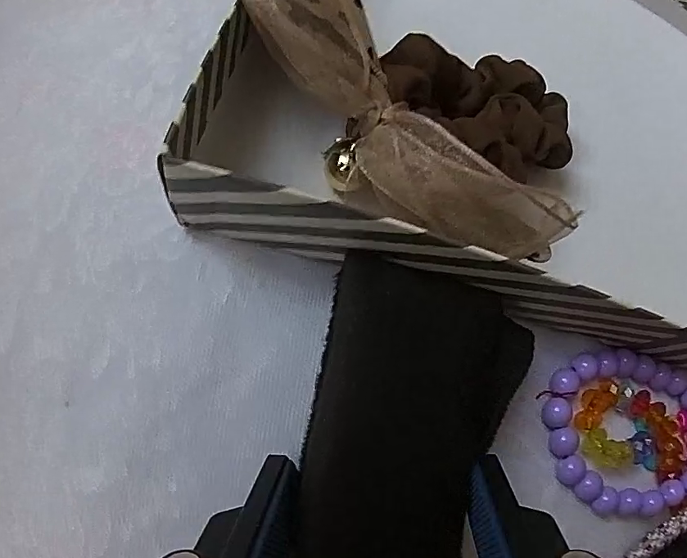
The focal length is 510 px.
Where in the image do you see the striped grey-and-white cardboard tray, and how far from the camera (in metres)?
(591,307), 0.121 metres

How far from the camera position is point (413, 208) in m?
0.119

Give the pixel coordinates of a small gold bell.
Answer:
(342, 166)

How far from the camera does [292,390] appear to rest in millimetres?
129

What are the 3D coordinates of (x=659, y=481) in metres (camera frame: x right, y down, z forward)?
(0.107, 0.066, 0.135)

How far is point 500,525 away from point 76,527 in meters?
0.106

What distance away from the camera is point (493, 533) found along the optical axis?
0.085 meters

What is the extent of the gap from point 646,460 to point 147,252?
6.62 inches

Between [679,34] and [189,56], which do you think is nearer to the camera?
[189,56]

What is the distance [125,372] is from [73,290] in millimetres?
28

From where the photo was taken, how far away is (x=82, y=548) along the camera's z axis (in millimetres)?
105

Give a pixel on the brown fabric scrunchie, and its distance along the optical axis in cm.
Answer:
(493,110), 14.5 cm

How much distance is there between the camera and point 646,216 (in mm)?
173

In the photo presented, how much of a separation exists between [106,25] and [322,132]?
0.096 metres

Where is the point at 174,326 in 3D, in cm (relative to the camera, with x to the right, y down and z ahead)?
(-4.5, 1.2, 12.8)

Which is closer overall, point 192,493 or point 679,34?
point 192,493

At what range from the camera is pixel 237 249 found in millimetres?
138

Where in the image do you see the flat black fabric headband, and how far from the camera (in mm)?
[399, 446], 104 mm

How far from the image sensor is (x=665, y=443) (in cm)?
13.5

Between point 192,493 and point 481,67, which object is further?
point 481,67

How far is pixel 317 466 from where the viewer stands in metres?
0.102
